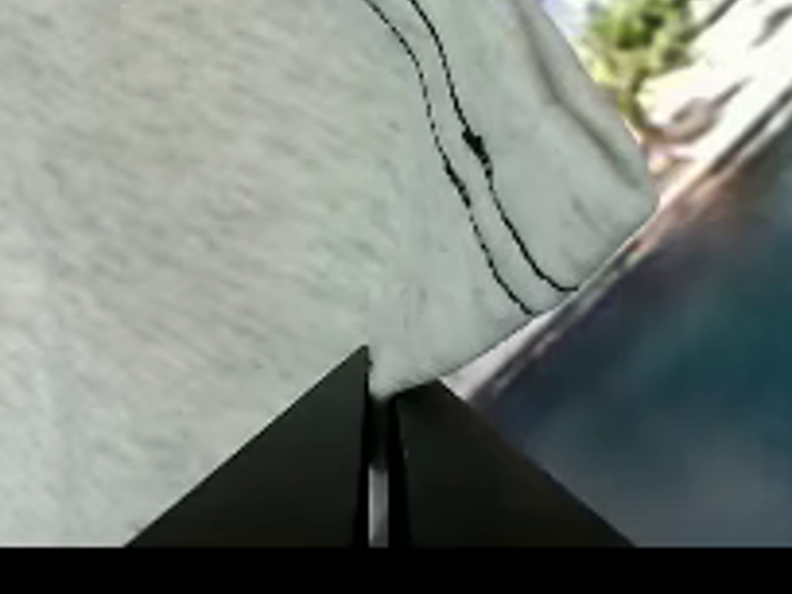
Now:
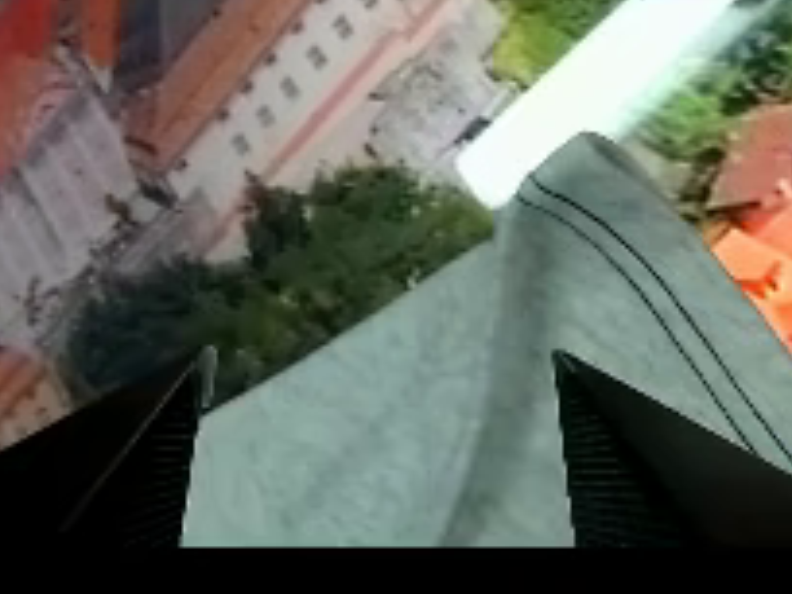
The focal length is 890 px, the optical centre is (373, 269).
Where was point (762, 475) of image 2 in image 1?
on the gripper
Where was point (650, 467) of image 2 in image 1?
on the gripper
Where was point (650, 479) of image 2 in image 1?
on the gripper
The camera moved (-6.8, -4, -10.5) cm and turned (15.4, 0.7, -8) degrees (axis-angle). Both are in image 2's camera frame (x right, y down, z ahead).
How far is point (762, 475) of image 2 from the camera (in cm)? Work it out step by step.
Match in image 1: it moves with the camera, so can't triangulate
Depth ≈ 8.5 cm
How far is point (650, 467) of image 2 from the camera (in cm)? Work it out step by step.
Match in image 1: it moves with the camera, so can't triangulate
Depth ≈ 8.8 cm
